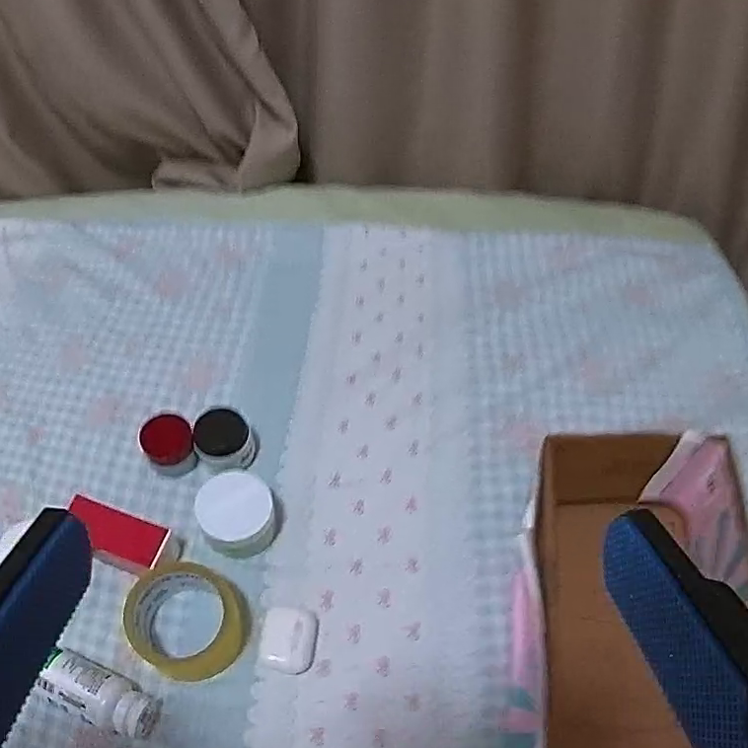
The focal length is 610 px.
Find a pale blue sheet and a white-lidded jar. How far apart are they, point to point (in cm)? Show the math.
Pale blue sheet: pixel (394, 302), depth ≈ 71.7 cm
White-lidded jar: pixel (233, 509), depth ≈ 51.3 cm
Gap across the image ≈ 25.1 cm
Depth gap = 71.7 − 51.3 = 20.4 cm
Straight-line distance = √(gap across the image² + depth gap²) = √(25.1² + 20.4²) = 32.3 cm
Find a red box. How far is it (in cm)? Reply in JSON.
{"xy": [122, 529], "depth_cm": 49.2}
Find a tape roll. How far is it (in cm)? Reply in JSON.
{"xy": [187, 620], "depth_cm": 46.6}
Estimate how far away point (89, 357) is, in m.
0.683
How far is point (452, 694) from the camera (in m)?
0.413
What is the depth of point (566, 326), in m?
0.672
